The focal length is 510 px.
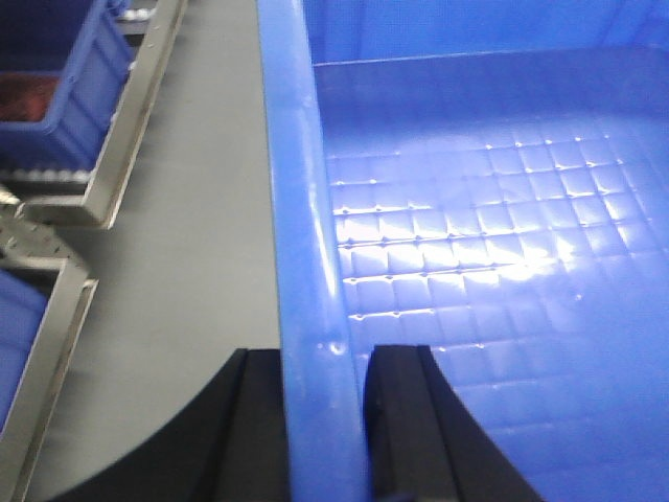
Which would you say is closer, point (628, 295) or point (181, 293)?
point (628, 295)

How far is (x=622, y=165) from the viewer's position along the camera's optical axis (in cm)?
33.2

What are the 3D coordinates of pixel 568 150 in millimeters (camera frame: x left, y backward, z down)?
(-158, -336, -50)

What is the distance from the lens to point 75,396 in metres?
1.09

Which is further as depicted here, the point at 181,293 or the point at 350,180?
the point at 181,293

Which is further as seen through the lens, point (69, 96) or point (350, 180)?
point (69, 96)

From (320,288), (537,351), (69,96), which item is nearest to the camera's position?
(320,288)

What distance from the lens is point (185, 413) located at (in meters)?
0.08

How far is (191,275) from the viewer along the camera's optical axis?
1150mm

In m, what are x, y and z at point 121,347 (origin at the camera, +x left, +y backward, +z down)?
(0.408, -1.055, 0.244)

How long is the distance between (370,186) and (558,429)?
6.45 inches

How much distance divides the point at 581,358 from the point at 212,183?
1.05 metres

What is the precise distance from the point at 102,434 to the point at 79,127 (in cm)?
66.2

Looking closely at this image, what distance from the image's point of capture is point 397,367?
0.10 metres

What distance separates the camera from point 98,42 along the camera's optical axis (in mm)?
1159

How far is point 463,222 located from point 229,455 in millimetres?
252

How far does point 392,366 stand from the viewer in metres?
0.10

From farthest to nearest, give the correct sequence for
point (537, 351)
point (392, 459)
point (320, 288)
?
point (537, 351)
point (320, 288)
point (392, 459)

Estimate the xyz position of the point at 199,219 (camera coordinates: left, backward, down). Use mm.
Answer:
(283, -1184, -20)

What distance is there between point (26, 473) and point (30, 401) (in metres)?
0.14

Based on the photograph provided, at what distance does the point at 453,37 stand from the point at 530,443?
258 millimetres

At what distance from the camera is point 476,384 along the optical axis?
26.2 centimetres

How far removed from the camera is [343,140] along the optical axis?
339mm
